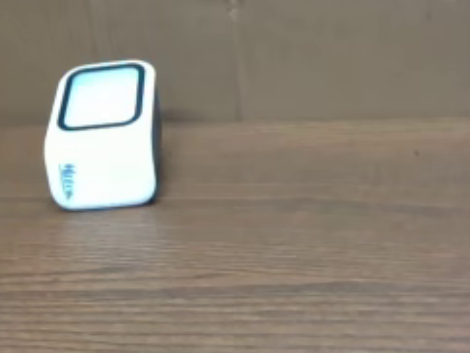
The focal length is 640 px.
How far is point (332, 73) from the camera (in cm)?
60.5
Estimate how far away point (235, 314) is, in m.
0.385
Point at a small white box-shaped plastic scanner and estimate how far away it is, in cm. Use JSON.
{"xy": [104, 116], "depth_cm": 52.8}
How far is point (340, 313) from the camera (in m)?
0.373
